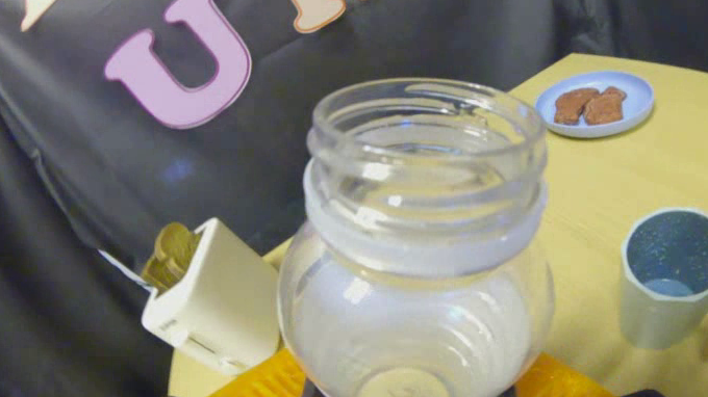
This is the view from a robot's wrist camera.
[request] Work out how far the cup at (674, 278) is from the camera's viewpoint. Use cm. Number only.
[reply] 18.4
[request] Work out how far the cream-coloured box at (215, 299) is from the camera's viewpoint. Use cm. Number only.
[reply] 35.0
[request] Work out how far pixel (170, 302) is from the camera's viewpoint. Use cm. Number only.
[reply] 32.8
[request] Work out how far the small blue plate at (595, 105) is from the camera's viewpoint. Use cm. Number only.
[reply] 41.2
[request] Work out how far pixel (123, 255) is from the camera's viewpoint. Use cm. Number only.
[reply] 72.4
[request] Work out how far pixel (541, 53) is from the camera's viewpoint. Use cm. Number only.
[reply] 67.7
